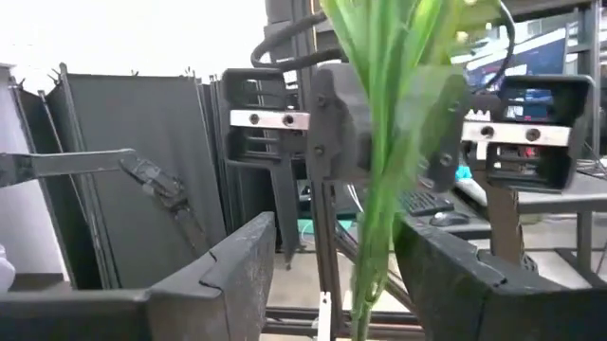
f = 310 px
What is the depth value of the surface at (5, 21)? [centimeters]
Approximately 217.0 cm.

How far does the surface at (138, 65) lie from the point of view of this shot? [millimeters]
2572 mm.

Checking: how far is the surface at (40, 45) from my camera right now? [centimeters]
The camera is 224.9 cm from the surface at (40, 45).

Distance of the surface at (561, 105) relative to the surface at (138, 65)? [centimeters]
My estimate is 300.3 cm.

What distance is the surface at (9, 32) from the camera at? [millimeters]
It's roughly 2177 mm from the lens.

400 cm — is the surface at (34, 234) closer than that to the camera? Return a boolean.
true

